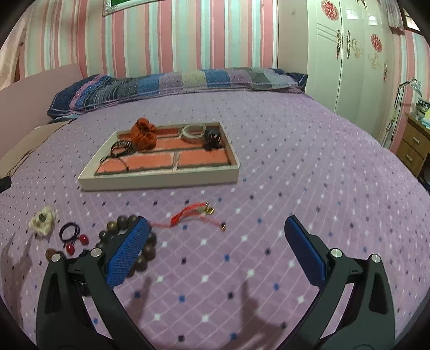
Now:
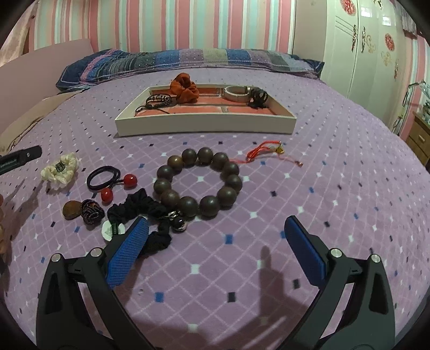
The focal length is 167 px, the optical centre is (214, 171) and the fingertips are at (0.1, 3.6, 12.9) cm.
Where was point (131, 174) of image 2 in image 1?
[85, 234]
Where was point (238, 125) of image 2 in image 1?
[175, 181]
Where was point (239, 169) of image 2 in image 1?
[156, 237]
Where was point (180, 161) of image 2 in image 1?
[115, 227]
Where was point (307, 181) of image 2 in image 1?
[226, 247]
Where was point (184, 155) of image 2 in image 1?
[118, 221]
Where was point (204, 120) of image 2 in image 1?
[144, 180]
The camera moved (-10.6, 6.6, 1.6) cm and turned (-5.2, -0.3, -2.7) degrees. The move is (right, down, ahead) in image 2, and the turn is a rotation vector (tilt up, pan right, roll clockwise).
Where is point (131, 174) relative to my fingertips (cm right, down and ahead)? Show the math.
In image 1: (85, 234)
Lens distortion: too large to triangulate
Depth by eye ~ 17.2 cm
Right of the camera ~ -9.4 cm
Down from the camera ~ 0.4 cm
From the fingertips = (right, down, depth) - fingertips = (-9.4, 0.4, 17.2) - (0.1, 3.6, 12.9) = (-9.5, -3.2, 4.3) cm
Would closing now pinch that exact spot? no
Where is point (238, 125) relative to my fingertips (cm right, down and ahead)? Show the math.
In image 1: (175, 181)
Lens distortion: small
Without the rotation = (175, 181) rotated by (5.2, 0.3, 2.7) degrees = (176, 164)
Shift in x = 176 - 238 = -62 px
Pixels from centre = 176 - 214 = -38 px
Depth = (focal length * move right - pixels from centre * move ahead) / shift = (167 * (-10.6) - (-38) * 1.6) / (-62) = (-1770.2 - (-60.8)) / (-62) = -1709.4 / (-62) = 27.6 cm
Right of the camera ~ 4.0 cm
Down from the camera ~ -7.9 cm
From the fingertips = (right, down, depth) - fingertips = (4.0, -7.9, 27.6) - (0.1, 3.6, 12.9) = (3.9, -11.5, 14.7) cm
Would closing now pinch that exact spot? no
